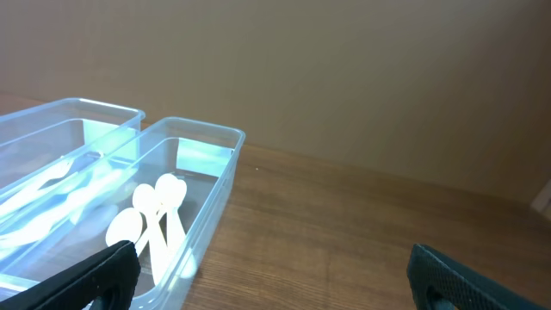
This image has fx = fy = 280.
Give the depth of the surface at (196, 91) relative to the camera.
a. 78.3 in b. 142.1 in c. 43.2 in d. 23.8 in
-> d.
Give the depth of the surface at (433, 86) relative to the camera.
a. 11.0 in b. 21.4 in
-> b.
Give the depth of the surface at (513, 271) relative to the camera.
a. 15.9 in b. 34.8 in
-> a.
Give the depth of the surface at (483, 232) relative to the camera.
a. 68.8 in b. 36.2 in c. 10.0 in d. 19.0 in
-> d.
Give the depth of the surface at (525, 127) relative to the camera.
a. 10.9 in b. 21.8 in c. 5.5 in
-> b.
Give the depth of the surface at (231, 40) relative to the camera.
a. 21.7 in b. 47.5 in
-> a.
